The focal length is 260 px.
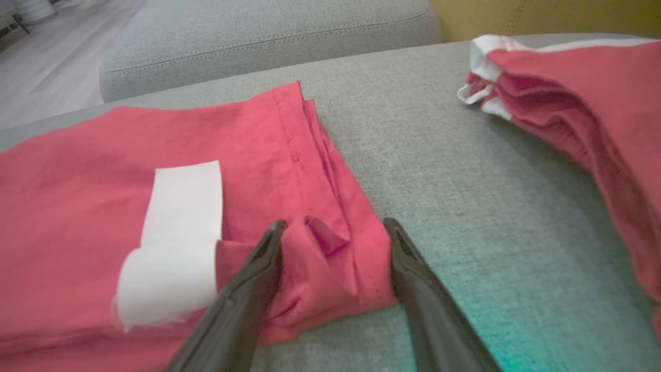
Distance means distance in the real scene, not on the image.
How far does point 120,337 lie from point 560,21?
1.662 feet

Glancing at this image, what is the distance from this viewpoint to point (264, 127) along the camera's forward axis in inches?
4.98

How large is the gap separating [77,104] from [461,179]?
1468mm

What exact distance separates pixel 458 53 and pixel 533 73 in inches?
5.54

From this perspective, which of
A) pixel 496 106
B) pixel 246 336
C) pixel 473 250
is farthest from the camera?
pixel 496 106

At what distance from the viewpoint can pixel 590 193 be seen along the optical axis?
10.3cm

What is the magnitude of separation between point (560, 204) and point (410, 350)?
87 millimetres

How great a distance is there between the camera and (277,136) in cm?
12.2

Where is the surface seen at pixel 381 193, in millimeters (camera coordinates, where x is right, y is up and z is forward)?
(22, 6, 111)

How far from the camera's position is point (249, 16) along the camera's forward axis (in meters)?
0.355

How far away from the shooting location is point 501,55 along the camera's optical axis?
0.104 metres

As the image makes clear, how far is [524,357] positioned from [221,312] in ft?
0.287

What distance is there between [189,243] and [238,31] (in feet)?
1.236

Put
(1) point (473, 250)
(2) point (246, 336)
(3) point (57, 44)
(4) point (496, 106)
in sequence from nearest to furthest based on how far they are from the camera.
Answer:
(2) point (246, 336)
(1) point (473, 250)
(4) point (496, 106)
(3) point (57, 44)

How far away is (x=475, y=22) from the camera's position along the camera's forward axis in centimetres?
36.7

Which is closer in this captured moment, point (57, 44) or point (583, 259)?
point (583, 259)

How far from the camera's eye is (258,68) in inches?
14.03

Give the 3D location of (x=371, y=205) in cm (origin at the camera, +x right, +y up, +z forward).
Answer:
(1.6, 0.0, 10.2)

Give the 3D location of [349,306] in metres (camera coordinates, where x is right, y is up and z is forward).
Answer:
(0.006, -0.032, 0.082)

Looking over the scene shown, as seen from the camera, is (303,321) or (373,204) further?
(373,204)

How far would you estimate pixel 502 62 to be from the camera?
0.334 ft

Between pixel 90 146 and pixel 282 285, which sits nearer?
pixel 282 285

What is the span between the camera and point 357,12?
1.150 feet
